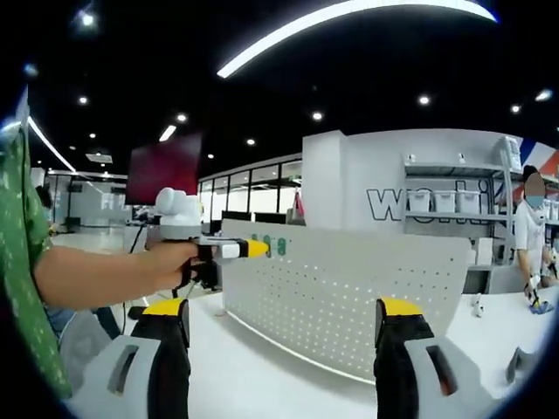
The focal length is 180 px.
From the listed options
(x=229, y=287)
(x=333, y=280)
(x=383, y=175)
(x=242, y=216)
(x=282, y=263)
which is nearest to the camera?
(x=333, y=280)

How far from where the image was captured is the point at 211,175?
21.023ft

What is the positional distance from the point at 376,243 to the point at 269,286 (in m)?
0.31

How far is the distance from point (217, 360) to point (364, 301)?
1.334ft

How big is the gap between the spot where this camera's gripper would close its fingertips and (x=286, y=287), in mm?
348

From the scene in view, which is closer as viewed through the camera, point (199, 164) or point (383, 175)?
point (199, 164)

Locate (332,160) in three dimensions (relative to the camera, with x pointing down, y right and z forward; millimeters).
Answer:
(-860, 765, 2675)

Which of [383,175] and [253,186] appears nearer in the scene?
[383,175]

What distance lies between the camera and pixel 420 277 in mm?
250

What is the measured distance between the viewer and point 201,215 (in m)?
0.26

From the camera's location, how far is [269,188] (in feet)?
14.78

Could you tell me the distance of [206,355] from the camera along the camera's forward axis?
37.0 cm

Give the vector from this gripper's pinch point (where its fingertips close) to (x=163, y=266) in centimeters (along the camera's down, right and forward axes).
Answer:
(1.5, -17.6, 8.5)

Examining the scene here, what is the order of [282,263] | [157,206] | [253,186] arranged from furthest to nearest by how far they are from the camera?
1. [253,186]
2. [282,263]
3. [157,206]

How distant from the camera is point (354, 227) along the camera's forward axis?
2687 mm

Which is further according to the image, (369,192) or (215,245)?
(369,192)

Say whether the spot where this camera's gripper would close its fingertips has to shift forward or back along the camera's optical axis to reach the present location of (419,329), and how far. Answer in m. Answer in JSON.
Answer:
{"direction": "back", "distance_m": 0.075}

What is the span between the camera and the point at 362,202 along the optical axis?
8.590 feet

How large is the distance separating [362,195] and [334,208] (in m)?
0.49

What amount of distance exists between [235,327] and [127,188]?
98.5 cm

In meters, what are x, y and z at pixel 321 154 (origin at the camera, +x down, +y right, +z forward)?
(-0.982, 0.631, 2.803)

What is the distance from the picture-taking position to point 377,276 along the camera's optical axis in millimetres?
306

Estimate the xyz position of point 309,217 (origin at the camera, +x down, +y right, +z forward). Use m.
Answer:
(0.025, 0.430, 2.911)

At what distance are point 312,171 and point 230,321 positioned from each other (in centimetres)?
267.4

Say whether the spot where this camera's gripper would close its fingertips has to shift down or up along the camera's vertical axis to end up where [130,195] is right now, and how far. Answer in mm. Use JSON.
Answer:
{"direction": "up", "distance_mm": 175}

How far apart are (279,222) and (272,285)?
11.426 feet

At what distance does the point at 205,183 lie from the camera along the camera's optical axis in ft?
21.86
